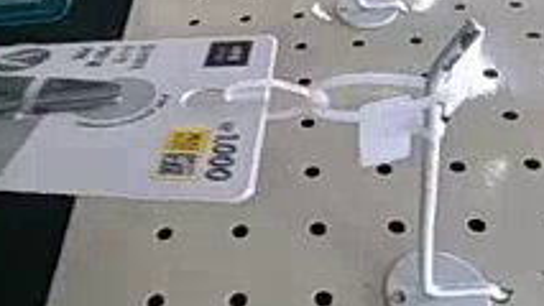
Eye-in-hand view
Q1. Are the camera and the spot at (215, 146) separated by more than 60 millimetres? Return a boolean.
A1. True

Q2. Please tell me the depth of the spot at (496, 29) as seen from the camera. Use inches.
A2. 11.5 inches.

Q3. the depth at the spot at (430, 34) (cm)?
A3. 29.2 centimetres.

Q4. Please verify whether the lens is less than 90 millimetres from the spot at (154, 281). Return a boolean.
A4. False

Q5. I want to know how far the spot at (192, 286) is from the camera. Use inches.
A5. 7.6 inches.

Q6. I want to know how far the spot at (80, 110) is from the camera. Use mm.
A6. 130 millimetres.

